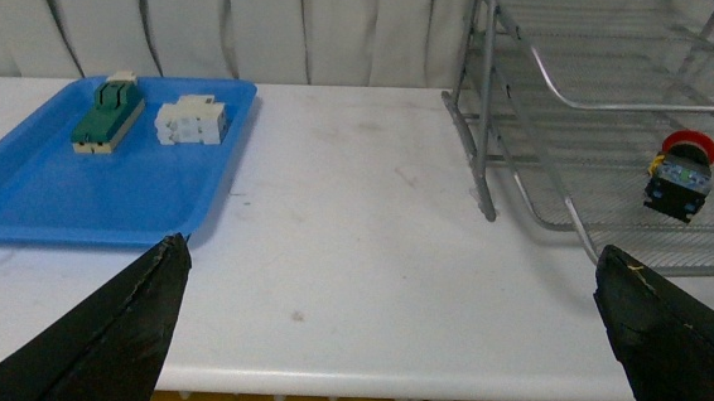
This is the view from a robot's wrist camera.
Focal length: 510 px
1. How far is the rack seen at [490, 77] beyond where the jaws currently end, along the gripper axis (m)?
roughly 0.387 m
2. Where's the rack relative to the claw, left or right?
right
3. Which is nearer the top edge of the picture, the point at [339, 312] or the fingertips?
the fingertips
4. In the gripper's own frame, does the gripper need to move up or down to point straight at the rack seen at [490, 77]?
down
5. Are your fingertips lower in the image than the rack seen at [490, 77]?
yes
